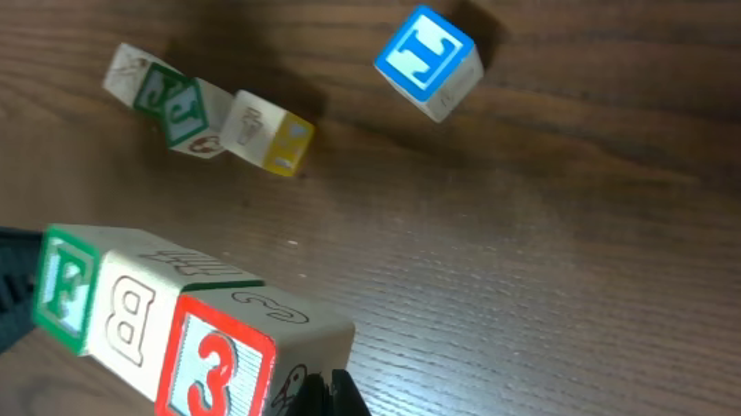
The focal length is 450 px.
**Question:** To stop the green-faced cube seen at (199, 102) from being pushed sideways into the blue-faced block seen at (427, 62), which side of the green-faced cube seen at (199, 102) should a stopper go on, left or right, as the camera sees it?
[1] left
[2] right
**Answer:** 2

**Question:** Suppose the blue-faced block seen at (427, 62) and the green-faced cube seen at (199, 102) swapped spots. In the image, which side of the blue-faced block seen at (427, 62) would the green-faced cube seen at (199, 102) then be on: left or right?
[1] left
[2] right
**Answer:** 2

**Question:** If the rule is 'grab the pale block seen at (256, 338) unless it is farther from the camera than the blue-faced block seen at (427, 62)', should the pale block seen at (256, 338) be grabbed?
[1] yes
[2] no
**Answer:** 1

